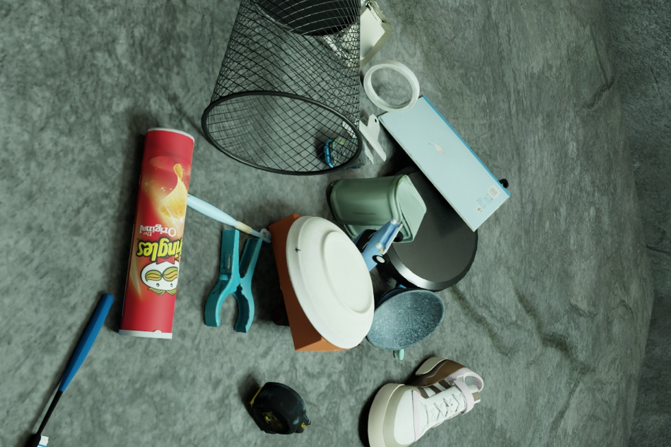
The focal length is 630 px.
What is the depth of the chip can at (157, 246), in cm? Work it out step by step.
Edge pixels: (171, 129), (145, 337)
True span parallel to the image plane ~ 21.9 cm
Span in the image = sqrt((171 - 145)**2 + (337 - 129)**2) = 210 px
Distance = focal length * true span / span in the image = 630 * 21.9 / 210 = 65.7 cm
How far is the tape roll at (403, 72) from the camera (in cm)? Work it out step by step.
Edge pixels: (363, 85), (419, 85)
True span parallel to the image plane ~ 9.1 cm
Span in the image = 419 - 363 = 56 px
Distance = focal length * true span / span in the image = 630 * 9.1 / 56 = 102.4 cm
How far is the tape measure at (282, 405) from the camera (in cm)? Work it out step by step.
Edge pixels: (248, 409), (306, 409)
True span parallel to the image plane ~ 7.3 cm
Span in the image = 306 - 248 = 58 px
Distance = focal length * true span / span in the image = 630 * 7.3 / 58 = 79.3 cm
